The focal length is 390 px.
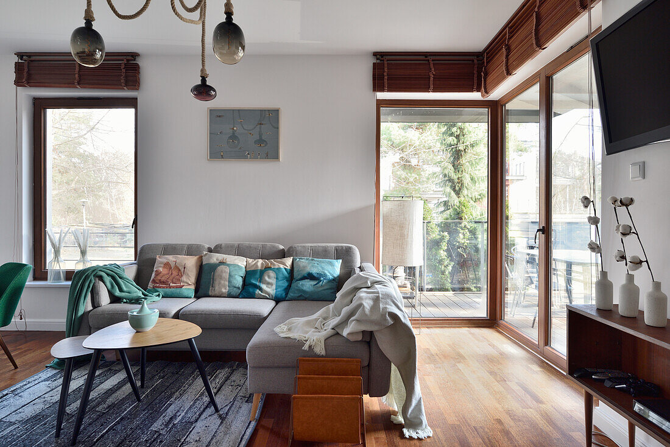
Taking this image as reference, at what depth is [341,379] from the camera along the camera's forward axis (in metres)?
1.92

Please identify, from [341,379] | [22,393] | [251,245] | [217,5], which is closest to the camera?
[341,379]

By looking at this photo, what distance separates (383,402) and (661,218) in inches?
69.3

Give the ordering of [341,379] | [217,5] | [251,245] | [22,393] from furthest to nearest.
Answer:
1. [251,245]
2. [217,5]
3. [22,393]
4. [341,379]

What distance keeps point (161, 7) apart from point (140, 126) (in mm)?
1238

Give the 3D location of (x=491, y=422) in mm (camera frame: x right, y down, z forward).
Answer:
(855, 1092, 2127)

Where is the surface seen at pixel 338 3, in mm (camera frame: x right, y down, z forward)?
(30, -1655, 2920)

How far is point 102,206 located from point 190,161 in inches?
41.3

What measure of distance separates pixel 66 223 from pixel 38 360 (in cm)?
152

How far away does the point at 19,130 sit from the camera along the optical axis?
3838 mm

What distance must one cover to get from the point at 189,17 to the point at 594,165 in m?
3.14

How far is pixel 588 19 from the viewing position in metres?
2.28

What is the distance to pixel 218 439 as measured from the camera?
193 centimetres

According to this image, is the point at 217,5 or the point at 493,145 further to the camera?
the point at 493,145

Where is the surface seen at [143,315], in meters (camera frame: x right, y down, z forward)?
(-1.06, 0.51, 2.15)

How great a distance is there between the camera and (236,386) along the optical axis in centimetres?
255

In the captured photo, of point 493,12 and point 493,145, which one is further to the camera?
point 493,145

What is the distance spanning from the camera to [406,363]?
207 cm

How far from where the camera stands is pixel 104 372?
275cm

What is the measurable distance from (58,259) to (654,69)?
472 centimetres

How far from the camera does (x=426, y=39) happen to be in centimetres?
354

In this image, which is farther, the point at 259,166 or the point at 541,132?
the point at 259,166

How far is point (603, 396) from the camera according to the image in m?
1.69
